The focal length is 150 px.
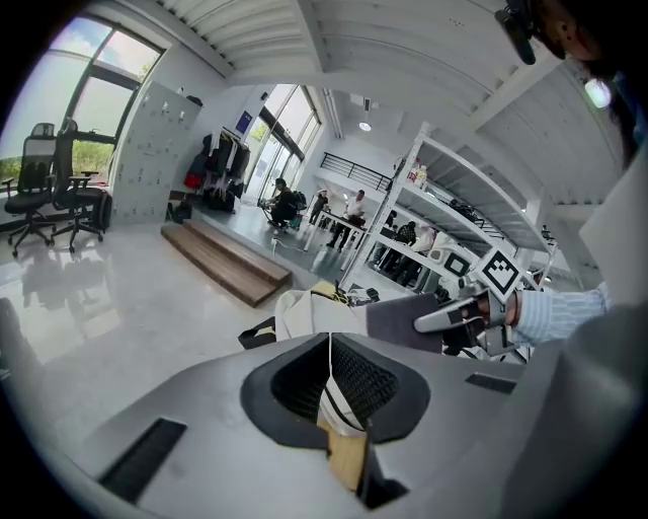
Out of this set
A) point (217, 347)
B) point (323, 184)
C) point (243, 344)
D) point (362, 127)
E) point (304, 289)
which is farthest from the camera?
point (323, 184)

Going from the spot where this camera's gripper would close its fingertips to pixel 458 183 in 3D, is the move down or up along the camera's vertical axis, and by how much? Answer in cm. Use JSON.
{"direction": "up", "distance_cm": 78.8}

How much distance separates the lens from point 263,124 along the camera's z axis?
312.9 cm

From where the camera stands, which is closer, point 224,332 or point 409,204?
point 224,332

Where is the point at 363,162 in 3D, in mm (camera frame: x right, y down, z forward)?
(1638, -4320, 6137)

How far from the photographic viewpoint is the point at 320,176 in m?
6.698

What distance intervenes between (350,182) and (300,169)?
91.35 inches

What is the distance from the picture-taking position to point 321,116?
4.833 metres

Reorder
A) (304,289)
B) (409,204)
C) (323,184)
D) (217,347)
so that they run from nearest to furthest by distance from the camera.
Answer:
(217,347), (409,204), (304,289), (323,184)

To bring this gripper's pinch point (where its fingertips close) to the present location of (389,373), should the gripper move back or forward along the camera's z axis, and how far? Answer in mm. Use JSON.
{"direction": "back", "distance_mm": 49}

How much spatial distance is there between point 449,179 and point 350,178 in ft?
19.730

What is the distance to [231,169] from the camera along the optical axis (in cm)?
248.2

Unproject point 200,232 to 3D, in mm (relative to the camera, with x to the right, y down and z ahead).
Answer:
(-1651, -339, 1651)

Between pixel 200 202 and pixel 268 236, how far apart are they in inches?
66.94

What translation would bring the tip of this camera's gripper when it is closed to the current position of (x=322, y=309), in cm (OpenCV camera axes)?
(-1.8, 5.2, 19.5)

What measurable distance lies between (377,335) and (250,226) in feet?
9.032

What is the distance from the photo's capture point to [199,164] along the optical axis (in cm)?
190.0

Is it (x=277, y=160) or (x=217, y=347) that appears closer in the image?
(x=217, y=347)

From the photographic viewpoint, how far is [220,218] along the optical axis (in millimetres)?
2170

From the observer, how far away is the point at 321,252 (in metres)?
2.875

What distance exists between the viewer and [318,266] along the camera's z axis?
2190 mm

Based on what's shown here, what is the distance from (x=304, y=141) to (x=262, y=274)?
6066 mm

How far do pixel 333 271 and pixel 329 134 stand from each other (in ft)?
22.681

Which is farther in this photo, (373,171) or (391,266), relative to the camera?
(373,171)

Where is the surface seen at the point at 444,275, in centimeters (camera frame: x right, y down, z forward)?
(93.8, 13.3, 104.6)

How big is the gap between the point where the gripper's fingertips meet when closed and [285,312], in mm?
187

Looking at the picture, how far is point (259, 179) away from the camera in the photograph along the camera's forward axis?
4.259 m
